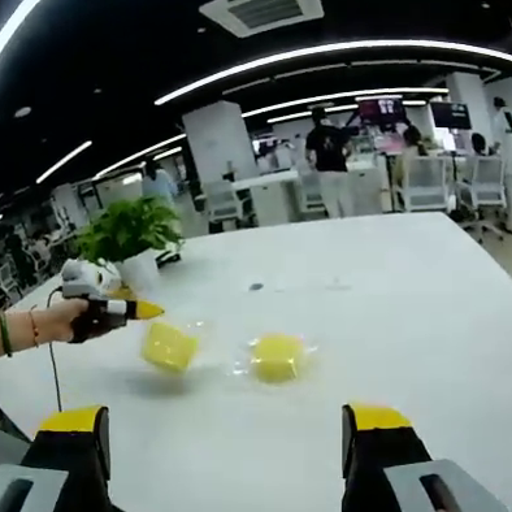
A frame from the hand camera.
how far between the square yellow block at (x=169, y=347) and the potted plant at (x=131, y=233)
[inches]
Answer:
21 inches.
